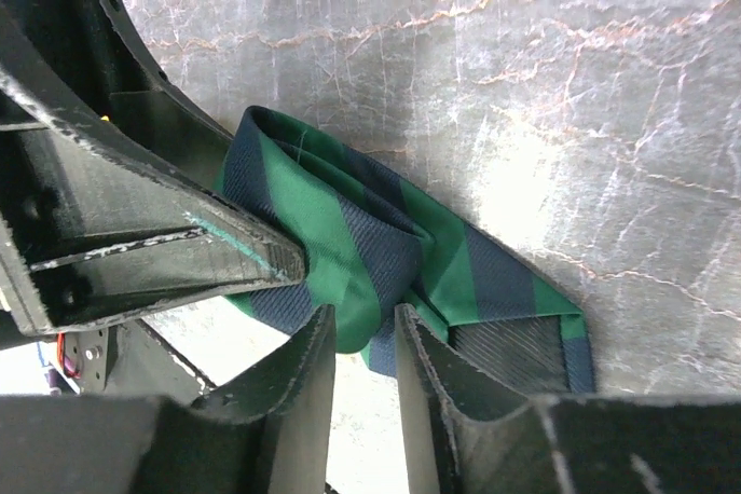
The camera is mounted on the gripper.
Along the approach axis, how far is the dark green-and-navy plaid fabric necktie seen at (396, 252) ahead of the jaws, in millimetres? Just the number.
20

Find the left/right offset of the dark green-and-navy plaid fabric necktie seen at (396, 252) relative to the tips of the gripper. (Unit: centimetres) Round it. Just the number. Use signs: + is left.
-1

